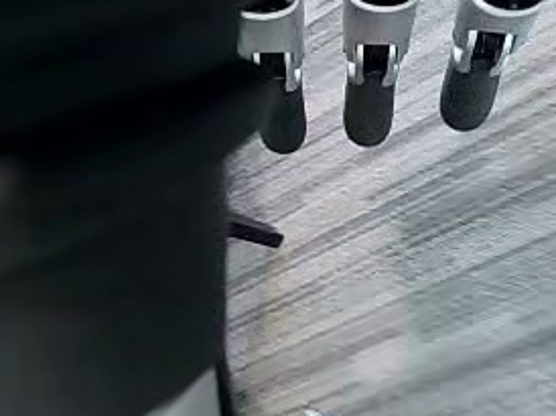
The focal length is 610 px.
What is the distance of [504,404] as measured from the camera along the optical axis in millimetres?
559

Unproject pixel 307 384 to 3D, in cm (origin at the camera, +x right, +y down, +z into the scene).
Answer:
(3.3, 18.8, 66.6)

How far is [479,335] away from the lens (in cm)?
57.4

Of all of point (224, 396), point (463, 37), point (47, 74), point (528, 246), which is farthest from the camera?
point (528, 246)

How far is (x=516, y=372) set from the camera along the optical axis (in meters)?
0.56

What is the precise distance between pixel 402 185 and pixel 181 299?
57.6 centimetres

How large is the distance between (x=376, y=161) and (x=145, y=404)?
58.9cm

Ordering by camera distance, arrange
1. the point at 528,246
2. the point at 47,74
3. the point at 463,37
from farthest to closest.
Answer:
the point at 528,246 → the point at 463,37 → the point at 47,74

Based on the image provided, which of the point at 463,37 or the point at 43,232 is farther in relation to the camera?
the point at 463,37

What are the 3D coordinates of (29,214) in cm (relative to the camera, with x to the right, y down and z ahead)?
(-2.0, 0.0, 5.1)

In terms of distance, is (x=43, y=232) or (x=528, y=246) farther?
(x=528, y=246)

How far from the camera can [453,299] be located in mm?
589

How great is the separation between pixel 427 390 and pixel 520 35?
520 millimetres

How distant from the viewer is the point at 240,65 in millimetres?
60

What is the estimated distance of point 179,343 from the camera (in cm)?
6.7

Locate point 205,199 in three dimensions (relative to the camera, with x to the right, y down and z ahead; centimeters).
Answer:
(-0.7, -0.1, 6.3)

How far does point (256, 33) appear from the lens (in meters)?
0.13

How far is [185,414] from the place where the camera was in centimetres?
7.1

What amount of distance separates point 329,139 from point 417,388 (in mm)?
273

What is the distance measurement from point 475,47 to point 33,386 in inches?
4.62

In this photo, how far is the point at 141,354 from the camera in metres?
0.06

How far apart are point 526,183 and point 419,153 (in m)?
0.11

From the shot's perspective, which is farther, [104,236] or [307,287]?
[307,287]
